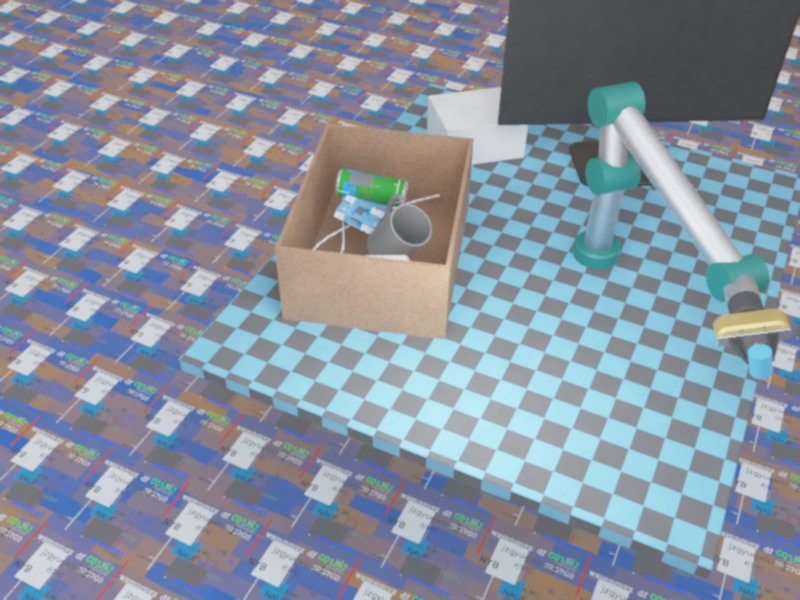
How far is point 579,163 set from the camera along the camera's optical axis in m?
1.965

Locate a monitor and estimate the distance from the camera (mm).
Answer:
(647, 49), 1781 mm

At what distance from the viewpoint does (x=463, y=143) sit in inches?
68.80

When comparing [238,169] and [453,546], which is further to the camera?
[238,169]

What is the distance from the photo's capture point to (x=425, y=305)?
4.996ft

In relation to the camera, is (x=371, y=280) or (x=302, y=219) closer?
(x=371, y=280)

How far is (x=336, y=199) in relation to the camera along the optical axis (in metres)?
1.869

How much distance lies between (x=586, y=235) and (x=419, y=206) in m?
0.362

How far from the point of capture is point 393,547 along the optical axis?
6.812ft

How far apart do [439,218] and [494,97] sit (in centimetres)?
36.5

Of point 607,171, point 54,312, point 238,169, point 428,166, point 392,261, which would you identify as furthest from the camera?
point 238,169

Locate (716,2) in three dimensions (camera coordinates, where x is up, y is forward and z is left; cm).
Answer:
(58.5, 172.0, -62.3)

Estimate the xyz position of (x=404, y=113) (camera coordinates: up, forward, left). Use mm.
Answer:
(454, 2130, -11)

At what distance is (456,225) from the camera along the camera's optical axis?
154.0 cm

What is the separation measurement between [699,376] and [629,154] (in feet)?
1.374

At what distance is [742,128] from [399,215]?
2.343 metres

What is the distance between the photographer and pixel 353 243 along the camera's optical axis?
1.762m

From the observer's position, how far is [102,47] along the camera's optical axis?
3865 millimetres

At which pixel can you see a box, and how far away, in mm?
[476,124], 1913 mm
